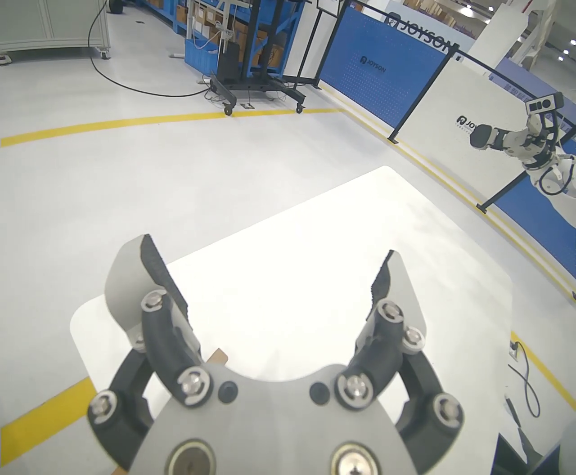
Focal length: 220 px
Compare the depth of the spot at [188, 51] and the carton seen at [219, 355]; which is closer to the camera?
The carton seen at [219, 355]
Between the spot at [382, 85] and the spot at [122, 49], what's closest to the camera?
The spot at [122, 49]
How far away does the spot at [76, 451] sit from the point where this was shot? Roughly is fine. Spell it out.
Fifty-four centimetres
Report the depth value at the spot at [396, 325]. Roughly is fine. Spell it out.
Eight centimetres
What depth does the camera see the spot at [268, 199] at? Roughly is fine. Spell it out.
One hundred forty-three centimetres
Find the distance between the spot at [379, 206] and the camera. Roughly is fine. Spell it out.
Sixty-four centimetres
